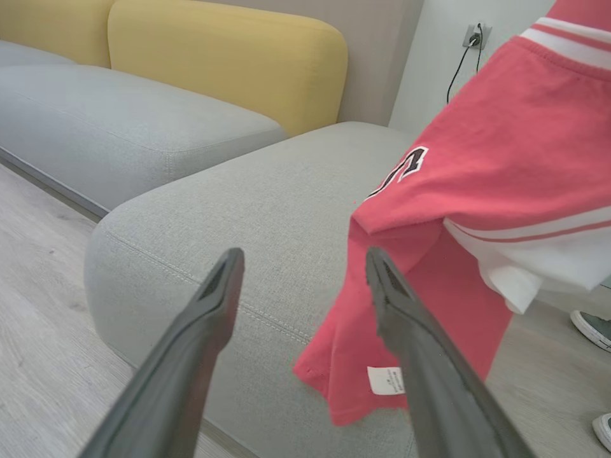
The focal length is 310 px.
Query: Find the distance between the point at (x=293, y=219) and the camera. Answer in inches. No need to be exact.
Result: 20
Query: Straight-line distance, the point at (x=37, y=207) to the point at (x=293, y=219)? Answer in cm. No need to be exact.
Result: 103
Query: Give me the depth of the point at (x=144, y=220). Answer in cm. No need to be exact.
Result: 48
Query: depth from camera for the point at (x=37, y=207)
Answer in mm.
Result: 1031
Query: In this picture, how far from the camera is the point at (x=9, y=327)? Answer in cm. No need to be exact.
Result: 66
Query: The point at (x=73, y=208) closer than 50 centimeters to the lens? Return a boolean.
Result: False
